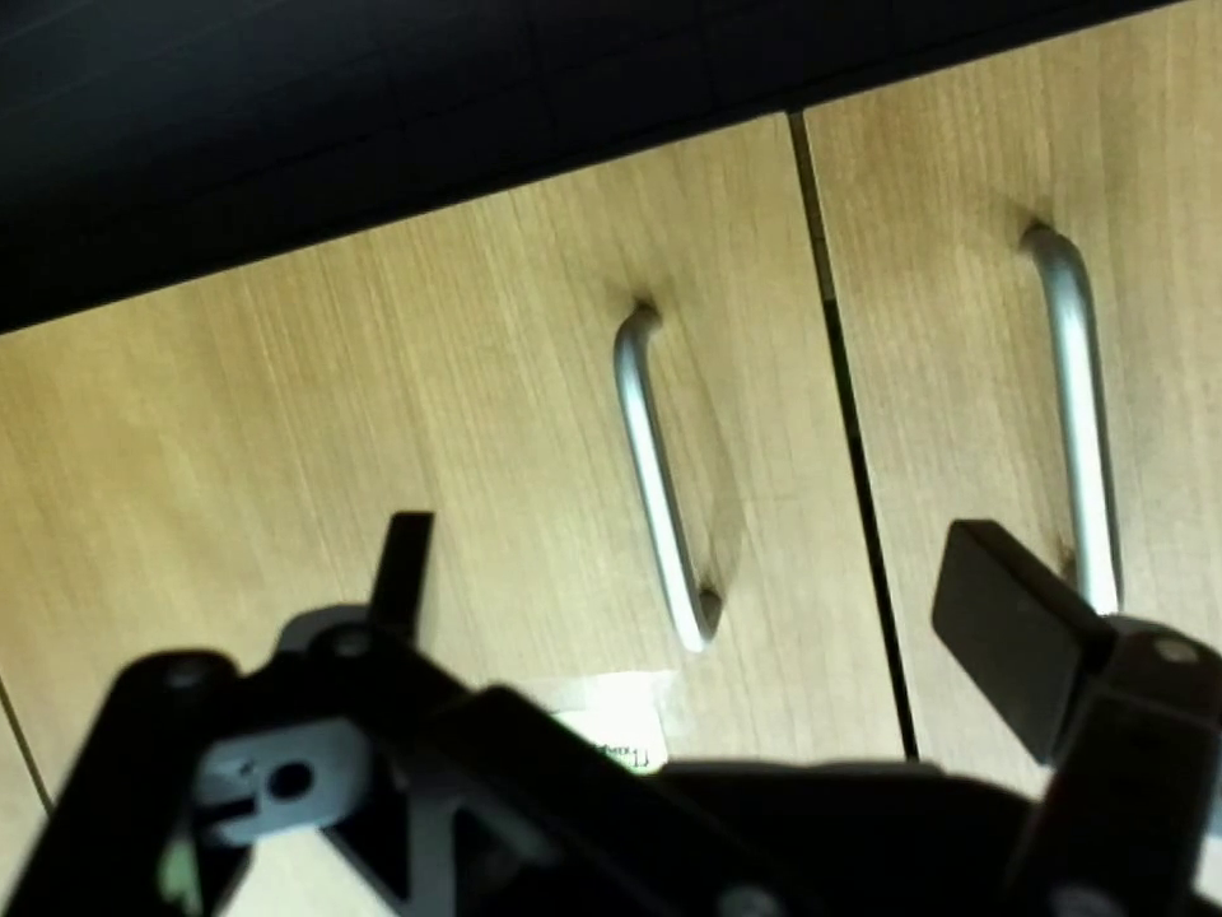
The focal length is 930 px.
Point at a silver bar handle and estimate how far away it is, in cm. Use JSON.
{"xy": [658, 473], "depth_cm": 26.9}
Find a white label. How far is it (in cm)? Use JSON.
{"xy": [624, 730], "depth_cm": 33.3}
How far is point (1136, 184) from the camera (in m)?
0.247
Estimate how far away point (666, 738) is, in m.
0.328
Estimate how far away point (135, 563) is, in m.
0.387
